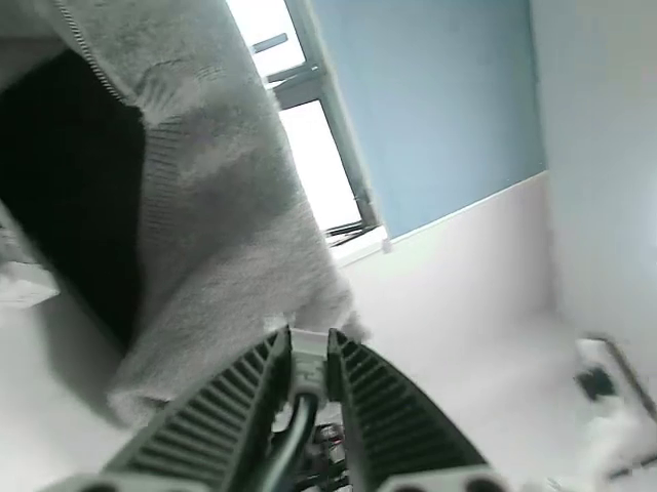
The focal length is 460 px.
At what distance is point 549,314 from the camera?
10.675 ft

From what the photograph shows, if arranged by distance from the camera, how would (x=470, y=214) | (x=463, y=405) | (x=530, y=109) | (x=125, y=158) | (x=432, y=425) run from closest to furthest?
(x=432, y=425) < (x=125, y=158) < (x=530, y=109) < (x=470, y=214) < (x=463, y=405)

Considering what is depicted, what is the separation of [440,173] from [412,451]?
258.0cm

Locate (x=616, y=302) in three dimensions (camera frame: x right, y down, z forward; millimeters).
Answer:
(1568, 305, 2542)

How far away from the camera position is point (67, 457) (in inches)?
12.76

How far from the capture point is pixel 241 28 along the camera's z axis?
390 mm

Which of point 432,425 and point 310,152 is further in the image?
point 310,152

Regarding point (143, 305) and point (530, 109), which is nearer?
point (143, 305)

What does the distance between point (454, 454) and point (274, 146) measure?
0.347 metres

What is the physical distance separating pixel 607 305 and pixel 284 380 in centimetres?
300.3

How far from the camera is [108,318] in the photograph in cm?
47.9

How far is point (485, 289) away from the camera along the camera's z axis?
3068 mm

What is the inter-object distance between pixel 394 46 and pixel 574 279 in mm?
1781

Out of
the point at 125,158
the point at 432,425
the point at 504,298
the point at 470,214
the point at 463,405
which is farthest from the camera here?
the point at 463,405

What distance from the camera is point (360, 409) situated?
0.319 feet

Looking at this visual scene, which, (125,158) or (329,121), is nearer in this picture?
(125,158)

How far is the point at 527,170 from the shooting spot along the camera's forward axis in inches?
102.45

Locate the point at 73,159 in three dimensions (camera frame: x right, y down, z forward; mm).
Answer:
(-240, -83, 437)

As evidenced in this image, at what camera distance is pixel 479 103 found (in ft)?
7.673

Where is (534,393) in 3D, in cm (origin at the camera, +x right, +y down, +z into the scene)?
(153.9, 109.6, 349.4)

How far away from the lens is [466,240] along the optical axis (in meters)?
2.865

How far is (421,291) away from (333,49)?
1.597 meters

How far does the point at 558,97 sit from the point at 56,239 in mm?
2308
